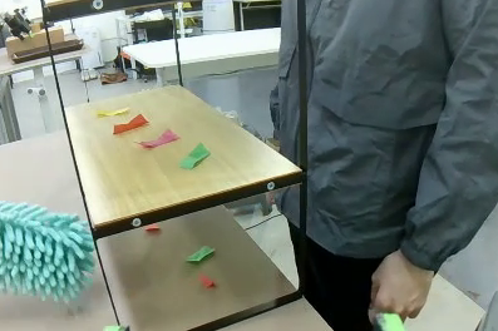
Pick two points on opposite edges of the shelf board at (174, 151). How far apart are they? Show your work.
Real span ≈ 19.8 cm
Edges: (80, 173), (248, 134)
Span in pixels = √((248 - 80)² + (173 - 134)²) = 172 px
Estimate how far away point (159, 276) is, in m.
0.57
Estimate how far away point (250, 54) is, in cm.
187.4
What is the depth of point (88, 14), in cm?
31.7
